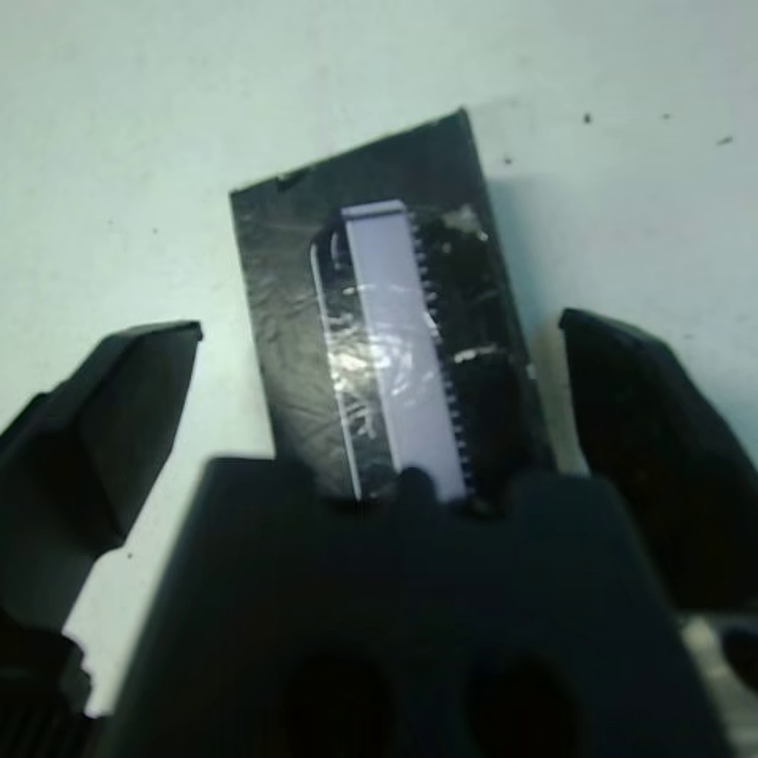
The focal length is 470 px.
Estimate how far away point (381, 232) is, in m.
0.083
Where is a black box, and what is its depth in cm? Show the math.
Position in the image: (392, 351)
Edge pixels: (260, 360), (511, 297)
Apparent size = √((511 - 260)² + (360 - 297)²) = 259 px
Physical size ≈ 4.6 cm
Distance = focal length · physical size / apparent size = 470 · 4.6 / 259 = 8.3 cm
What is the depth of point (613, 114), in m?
0.098
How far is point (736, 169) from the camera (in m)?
0.095
